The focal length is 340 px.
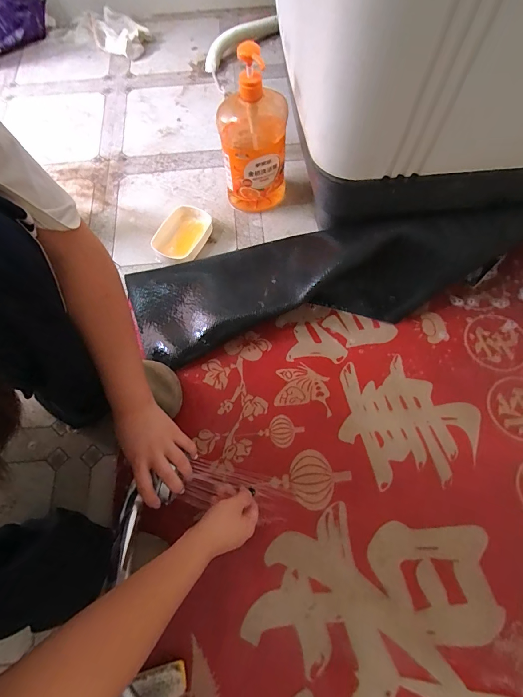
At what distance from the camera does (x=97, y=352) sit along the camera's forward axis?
389 mm

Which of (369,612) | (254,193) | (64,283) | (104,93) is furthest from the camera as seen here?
(104,93)

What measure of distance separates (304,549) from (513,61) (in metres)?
0.65

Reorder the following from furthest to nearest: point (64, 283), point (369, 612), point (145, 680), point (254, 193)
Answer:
point (254, 193)
point (369, 612)
point (145, 680)
point (64, 283)

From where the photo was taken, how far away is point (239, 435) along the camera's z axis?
0.54 metres

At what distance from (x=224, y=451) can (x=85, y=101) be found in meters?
0.93

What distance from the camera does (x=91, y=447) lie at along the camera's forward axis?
536 millimetres

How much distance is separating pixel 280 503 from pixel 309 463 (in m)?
0.07

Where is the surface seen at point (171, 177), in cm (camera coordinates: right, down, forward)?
(-19.9, -38.0, 75.6)

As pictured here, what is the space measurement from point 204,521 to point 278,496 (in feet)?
0.47

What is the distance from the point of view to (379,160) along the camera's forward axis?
25.38 inches

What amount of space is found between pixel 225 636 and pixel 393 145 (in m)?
0.80

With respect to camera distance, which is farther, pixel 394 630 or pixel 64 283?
pixel 394 630

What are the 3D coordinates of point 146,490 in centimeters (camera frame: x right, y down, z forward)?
(-14.6, 18.0, 43.1)

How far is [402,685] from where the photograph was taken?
416mm

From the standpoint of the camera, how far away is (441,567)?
45.9 cm

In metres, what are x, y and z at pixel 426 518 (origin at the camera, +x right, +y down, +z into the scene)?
(0.234, 0.242, 0.483)

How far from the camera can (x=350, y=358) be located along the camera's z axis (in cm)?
58.1

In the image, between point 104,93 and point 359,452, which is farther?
point 104,93

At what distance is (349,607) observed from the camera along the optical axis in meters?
0.45

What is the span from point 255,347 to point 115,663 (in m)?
0.43

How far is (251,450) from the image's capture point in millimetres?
525

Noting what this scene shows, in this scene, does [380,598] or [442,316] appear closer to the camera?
[380,598]
